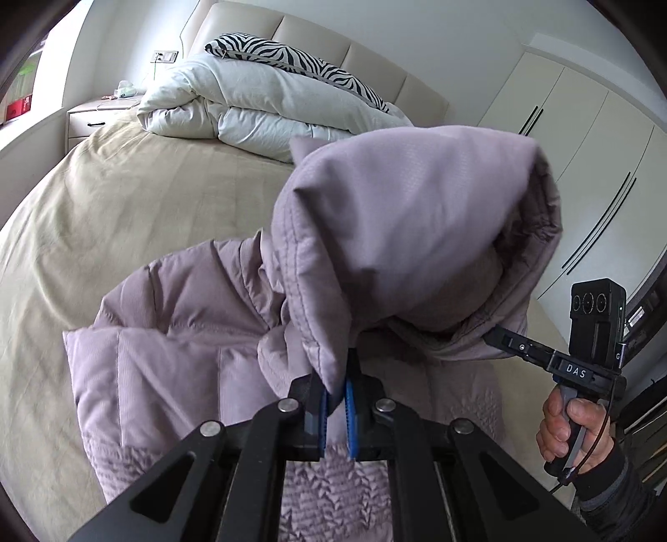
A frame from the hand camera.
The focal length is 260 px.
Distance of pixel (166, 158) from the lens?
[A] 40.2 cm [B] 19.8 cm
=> A
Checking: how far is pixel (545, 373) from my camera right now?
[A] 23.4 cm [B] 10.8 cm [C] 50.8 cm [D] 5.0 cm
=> C
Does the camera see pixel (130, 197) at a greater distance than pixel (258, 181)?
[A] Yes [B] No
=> B
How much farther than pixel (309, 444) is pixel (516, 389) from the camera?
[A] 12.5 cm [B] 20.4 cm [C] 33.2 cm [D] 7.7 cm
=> C
